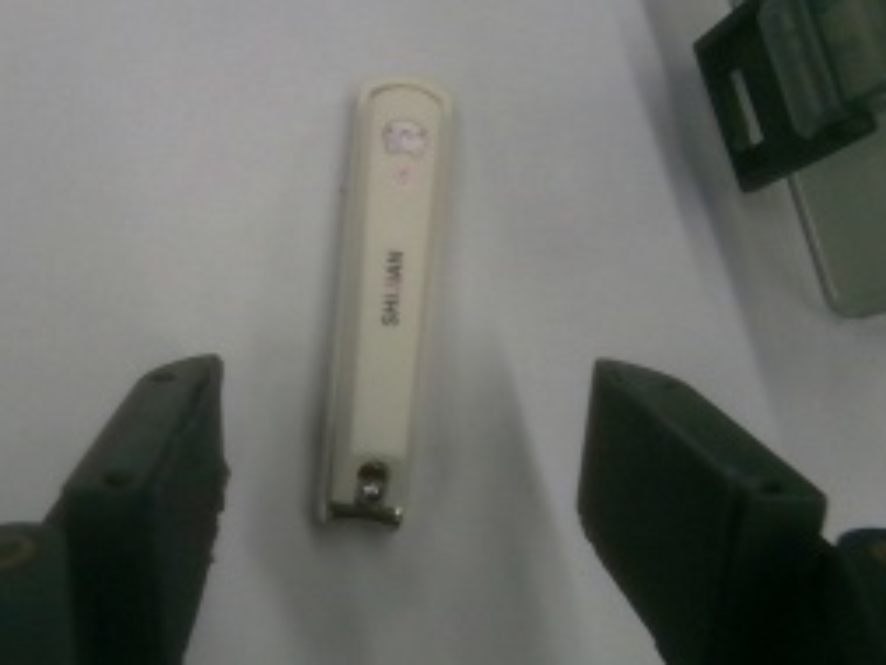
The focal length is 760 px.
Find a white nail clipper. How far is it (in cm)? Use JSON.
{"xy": [400, 141], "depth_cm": 12.3}
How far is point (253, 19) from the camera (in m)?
0.128
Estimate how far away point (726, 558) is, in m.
0.068
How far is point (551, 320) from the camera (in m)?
0.126
